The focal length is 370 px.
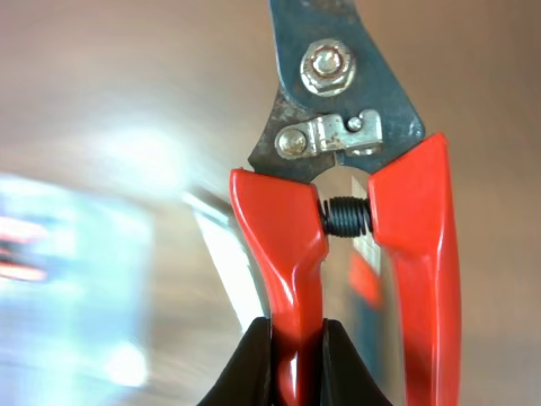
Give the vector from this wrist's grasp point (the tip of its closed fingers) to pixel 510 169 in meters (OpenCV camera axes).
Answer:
(0.143, -0.055, 0.123)

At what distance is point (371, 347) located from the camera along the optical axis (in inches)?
9.68

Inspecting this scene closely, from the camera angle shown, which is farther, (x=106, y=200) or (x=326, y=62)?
(x=106, y=200)

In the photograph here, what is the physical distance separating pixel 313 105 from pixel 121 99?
0.298 m

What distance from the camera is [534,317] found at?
211 mm

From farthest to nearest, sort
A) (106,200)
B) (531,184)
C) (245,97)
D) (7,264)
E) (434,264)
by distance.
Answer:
(7,264) > (106,200) > (245,97) > (531,184) > (434,264)

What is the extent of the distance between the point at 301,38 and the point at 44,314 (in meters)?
0.384

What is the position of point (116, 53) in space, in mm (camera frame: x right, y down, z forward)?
(-136, -133, 333)

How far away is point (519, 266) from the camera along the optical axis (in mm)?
215

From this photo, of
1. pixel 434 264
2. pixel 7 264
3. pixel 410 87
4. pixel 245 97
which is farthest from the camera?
pixel 7 264

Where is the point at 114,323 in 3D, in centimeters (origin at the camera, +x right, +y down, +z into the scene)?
(-13.6, 10.5, 32.9)

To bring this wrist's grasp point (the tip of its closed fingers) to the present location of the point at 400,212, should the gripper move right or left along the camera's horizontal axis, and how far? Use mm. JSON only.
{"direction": "right", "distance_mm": 20}

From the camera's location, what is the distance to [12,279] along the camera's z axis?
1.231 ft

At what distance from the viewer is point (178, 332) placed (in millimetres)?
304

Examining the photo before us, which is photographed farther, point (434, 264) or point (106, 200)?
point (106, 200)

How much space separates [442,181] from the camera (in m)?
0.072

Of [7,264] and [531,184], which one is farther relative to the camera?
[7,264]

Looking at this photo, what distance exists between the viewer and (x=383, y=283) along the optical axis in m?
0.245

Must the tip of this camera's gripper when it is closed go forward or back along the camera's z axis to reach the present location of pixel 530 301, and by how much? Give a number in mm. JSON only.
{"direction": "forward", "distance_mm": 118}

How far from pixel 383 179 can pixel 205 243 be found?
23.6 centimetres

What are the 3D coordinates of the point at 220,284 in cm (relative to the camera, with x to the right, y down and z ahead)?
(-3.9, 6.4, 29.1)

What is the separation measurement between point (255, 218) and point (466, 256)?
19.6 cm

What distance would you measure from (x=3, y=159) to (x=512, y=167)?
450mm

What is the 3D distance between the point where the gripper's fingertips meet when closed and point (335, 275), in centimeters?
16.8

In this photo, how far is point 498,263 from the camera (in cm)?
21.9

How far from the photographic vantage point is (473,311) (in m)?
0.224

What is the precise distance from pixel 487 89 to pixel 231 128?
0.182m
